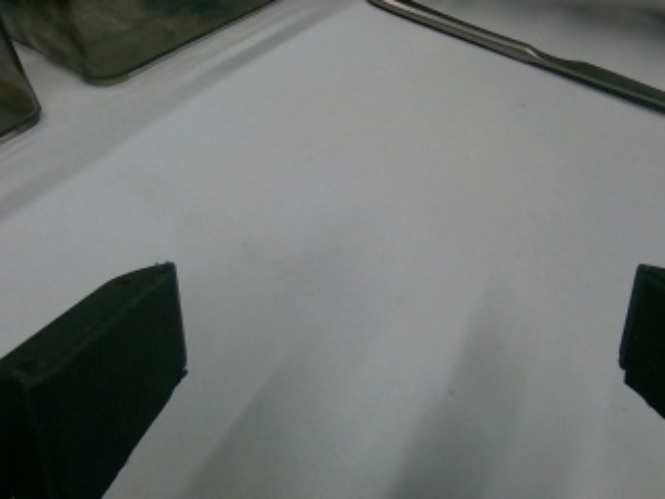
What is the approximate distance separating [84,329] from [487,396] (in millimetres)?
108

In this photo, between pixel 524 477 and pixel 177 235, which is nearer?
pixel 524 477

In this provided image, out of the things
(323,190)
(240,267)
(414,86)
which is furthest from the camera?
(414,86)

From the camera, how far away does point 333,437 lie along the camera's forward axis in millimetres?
119

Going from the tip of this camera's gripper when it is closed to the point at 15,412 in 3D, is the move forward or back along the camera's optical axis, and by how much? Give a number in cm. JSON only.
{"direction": "back", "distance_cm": 5.8}

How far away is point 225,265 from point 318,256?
0.101ft

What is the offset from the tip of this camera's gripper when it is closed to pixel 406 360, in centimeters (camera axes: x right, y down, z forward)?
(0.5, 2.6, 2.1)

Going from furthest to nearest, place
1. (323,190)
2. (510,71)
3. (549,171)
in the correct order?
(510,71) → (549,171) → (323,190)

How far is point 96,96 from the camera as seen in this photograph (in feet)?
0.640

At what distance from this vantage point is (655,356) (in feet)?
0.249

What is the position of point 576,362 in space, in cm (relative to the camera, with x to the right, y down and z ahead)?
(7.8, 3.6, 13.9)

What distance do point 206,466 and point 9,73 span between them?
0.500ft

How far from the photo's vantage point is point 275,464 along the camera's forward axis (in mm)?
114

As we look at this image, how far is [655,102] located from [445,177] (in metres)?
0.147

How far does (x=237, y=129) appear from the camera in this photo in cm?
19.1

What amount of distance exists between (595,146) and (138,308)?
22.0 centimetres

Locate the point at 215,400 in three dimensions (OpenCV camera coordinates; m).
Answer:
(-0.031, 0.040, 0.122)

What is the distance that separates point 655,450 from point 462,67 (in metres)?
0.200

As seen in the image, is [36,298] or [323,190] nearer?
[36,298]

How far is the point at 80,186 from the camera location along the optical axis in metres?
0.164

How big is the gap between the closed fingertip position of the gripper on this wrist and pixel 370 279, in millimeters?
39

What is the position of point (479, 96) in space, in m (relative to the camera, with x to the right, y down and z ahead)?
(0.076, -0.079, 0.228)

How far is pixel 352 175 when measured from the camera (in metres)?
0.181

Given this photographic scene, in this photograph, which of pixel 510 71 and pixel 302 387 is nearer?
pixel 302 387

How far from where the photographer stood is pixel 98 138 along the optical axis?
0.180 meters

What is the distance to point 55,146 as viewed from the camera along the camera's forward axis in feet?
0.572

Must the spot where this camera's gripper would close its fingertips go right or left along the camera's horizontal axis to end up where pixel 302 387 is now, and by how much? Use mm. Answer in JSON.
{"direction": "left", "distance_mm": 25}
